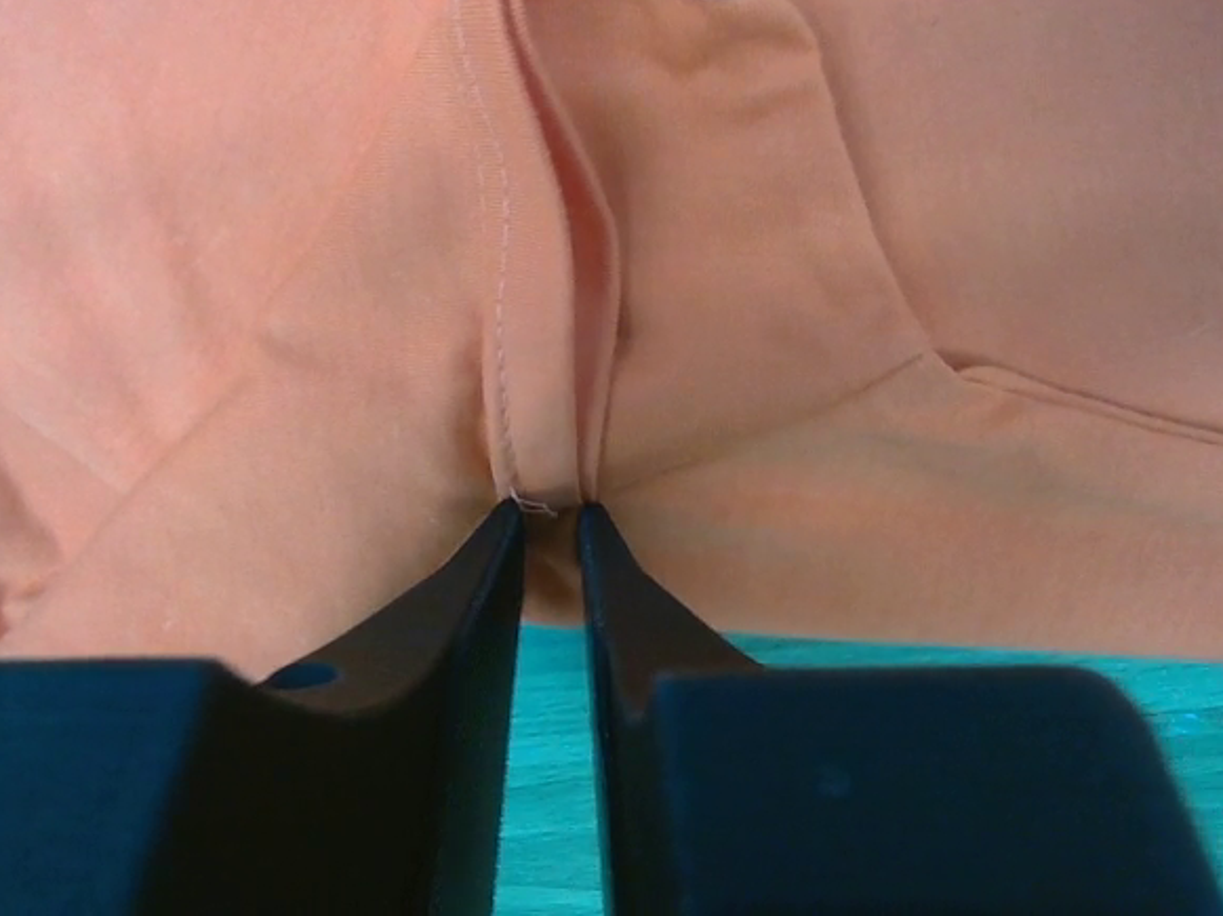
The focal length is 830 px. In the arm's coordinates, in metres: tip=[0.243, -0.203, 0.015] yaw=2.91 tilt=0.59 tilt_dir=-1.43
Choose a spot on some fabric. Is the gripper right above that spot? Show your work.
Fabric: at (809, 236)
Spot straight below the gripper: (552, 509)
Offset right in the image: about 0.041 m
Offset up in the image: about 0.051 m
Image right, in the arm's axes = (cos(yaw), sin(yaw)) = (cos(2.91), sin(2.91)) = (-0.973, 0.230)
Image up, in the arm's axes = (-sin(yaw), cos(yaw)) = (-0.230, -0.973)
Move = offset right * image right + offset up * image up = 0.041 * (-0.973, 0.230) + 0.051 * (-0.230, -0.973) = (-0.052, -0.040) m
New position = tip + move = (0.243, -0.203) + (-0.052, -0.040) = (0.191, -0.243) m
Length of the move = sqrt((-0.052)^2 + (-0.040)^2) = 0.066 m
Lined up (within 0.02 m)? 0.066 >= 0.02, so no
